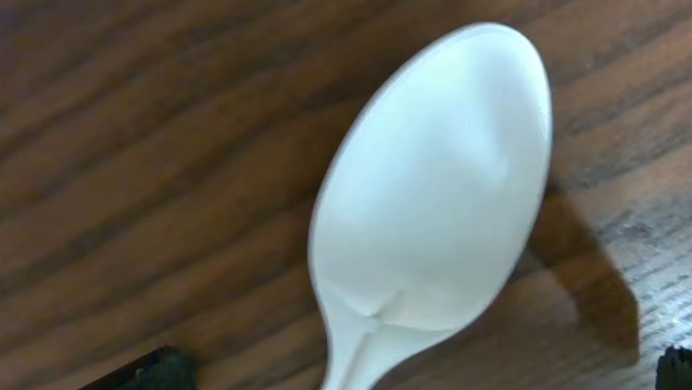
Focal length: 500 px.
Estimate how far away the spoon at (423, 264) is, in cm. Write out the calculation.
Actual size ≈ 3.9 cm
Edges: (314, 210), (492, 299)
Size in the image = √((492 − 314)² + (299 − 210)²) = 199 px
Depth = focal length × actual size ÷ size in the image = 500 × 3.9 ÷ 199 = 9.8 cm
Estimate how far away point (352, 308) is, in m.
0.095
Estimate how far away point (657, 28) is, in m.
0.089
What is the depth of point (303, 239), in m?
0.093
